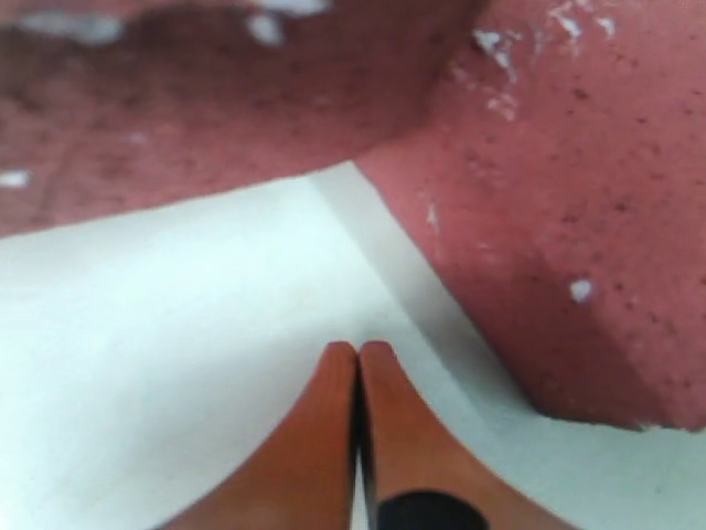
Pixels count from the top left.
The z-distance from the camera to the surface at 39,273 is 4.9 inches.
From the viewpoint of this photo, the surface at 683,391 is 3.7 inches away.
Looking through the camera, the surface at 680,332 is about 3.8 inches away.
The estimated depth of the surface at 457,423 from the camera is 5.3 inches.
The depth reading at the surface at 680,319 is 3.9 inches.
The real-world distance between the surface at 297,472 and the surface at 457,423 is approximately 2.9 inches.
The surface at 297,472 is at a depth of 2.8 inches.
